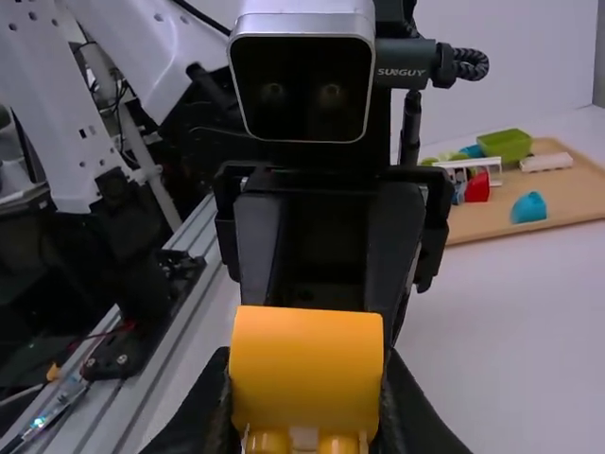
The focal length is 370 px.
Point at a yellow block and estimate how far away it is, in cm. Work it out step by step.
Pixel: (305, 368)
Edges: (229, 366), (381, 377)
Apparent size = sqrt((381 - 229)^2 + (377 - 366)^2) = 152 px
Real size ≈ 3.1 cm
Depth = focal length * real size / apparent size = 370 * 3.1 / 152 = 7.5 cm
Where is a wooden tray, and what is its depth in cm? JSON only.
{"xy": [572, 191], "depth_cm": 47.6}
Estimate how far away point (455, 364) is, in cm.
31.2
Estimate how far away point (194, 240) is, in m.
0.634
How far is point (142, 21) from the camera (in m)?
0.224
